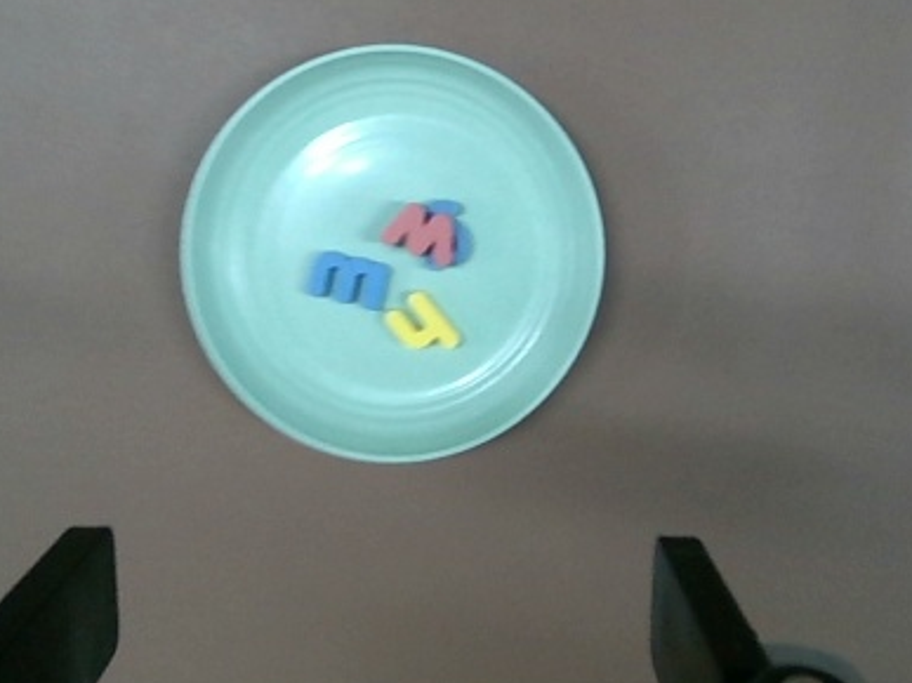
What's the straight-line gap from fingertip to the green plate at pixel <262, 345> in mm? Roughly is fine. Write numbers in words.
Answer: Three hundred two millimetres.
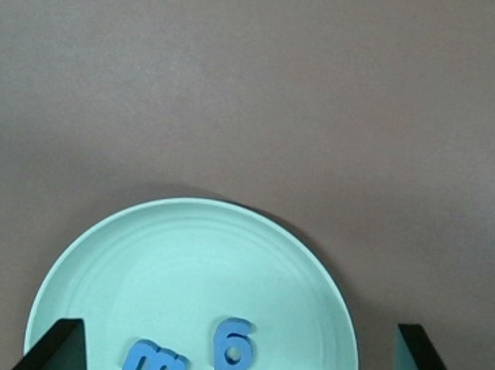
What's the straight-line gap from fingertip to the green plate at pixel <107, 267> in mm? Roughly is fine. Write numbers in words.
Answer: One hundred ninety-one millimetres.
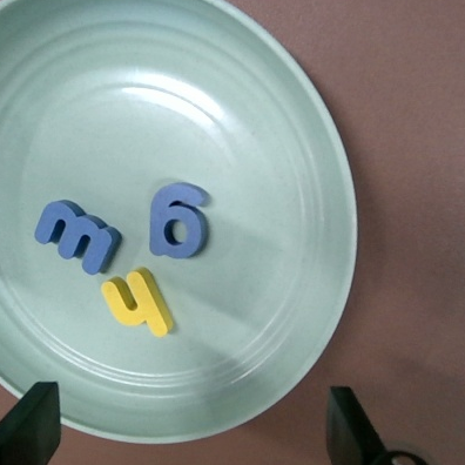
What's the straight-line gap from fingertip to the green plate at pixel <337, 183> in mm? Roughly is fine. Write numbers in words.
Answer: Ninety-seven millimetres.
